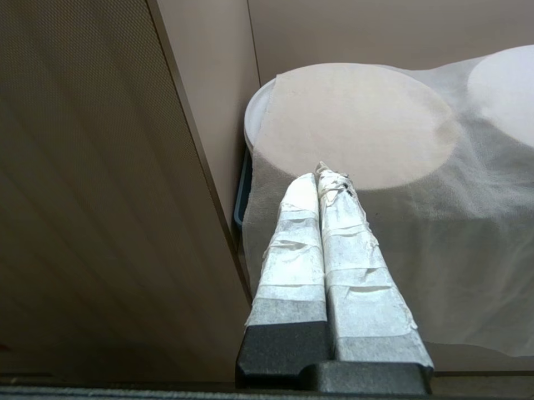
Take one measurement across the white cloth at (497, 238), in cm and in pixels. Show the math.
True size ≈ 36.3 cm
Endpoints: (497, 82), (497, 350)
Size in pixels = 350 - 82 = 268 px
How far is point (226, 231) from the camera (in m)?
0.350
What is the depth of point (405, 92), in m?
0.439
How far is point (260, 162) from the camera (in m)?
0.367
